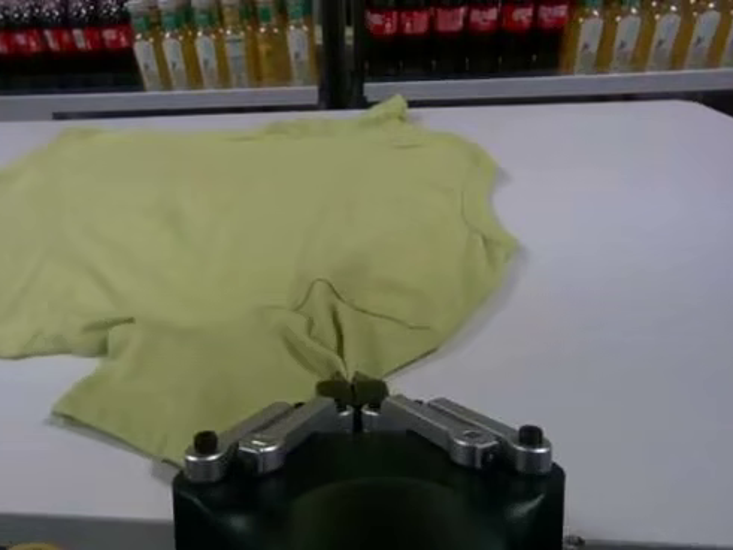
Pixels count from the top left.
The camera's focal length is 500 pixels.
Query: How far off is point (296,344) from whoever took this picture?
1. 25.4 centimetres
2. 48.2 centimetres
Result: 1.
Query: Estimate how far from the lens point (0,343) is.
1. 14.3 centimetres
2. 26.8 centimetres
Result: 2.
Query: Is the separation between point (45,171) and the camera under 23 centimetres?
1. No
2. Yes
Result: 1.
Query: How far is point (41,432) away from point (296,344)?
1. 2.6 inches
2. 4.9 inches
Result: 2.
